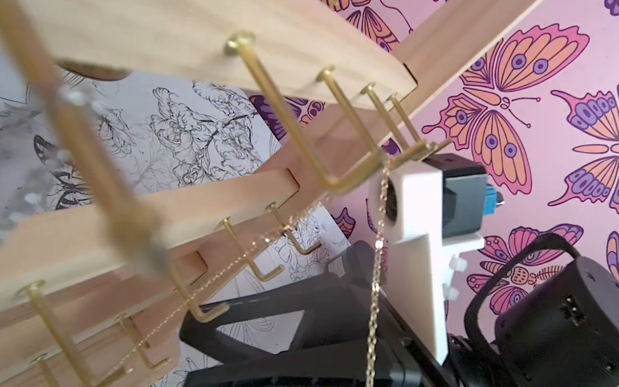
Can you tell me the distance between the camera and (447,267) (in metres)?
0.168

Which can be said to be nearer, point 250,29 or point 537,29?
point 250,29

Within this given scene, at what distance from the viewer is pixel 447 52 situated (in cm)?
17.4

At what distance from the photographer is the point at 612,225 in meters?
0.545

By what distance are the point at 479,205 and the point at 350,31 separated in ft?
0.308

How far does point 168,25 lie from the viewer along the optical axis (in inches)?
2.66

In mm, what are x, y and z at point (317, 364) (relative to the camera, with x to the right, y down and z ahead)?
(4, 64, 153)

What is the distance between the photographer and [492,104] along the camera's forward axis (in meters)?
0.570

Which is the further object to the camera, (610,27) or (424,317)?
(610,27)

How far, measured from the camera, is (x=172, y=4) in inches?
2.54

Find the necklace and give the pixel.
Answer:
(374, 286)

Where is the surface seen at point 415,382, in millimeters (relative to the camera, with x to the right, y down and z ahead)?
(46, 76, 156)

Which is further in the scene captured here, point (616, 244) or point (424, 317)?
point (616, 244)

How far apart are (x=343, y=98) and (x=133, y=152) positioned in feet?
1.162

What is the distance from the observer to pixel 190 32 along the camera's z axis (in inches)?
2.81

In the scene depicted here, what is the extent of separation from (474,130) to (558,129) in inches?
5.02

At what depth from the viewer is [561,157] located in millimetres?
551
